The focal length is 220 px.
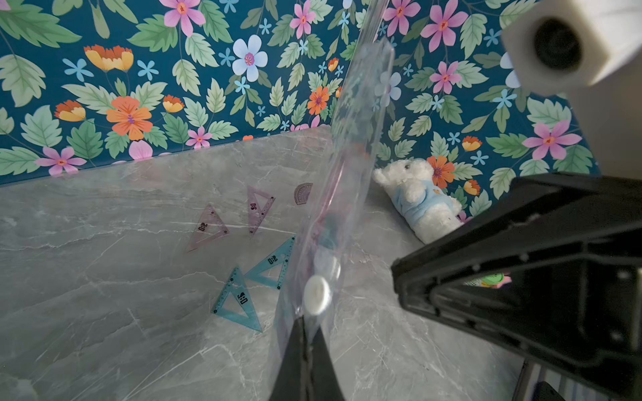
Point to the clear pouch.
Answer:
(351,139)

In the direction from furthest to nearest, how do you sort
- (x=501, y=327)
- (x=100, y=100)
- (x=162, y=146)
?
(x=162, y=146), (x=100, y=100), (x=501, y=327)

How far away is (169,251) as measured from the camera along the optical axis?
0.366 meters

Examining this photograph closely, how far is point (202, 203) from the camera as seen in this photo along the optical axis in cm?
44.1

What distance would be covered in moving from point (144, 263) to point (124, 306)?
0.198 feet

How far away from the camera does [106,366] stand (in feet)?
0.857

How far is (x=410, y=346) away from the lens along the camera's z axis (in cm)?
36.6

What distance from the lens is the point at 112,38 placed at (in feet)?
1.175

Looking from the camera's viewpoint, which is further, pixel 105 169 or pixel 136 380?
pixel 105 169

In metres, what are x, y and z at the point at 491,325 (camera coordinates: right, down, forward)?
(0.076, 0.049, 0.094)

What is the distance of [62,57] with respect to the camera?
339 millimetres

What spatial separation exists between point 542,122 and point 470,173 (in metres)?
0.157

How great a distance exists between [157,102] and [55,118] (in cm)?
15.4

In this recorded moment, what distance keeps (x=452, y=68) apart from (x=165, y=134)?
0.673 metres

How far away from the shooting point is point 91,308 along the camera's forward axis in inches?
11.50

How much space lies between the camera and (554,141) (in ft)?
1.447

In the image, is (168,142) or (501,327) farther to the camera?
(168,142)

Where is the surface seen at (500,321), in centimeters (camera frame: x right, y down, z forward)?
(8.0, 4.8, 9.4)
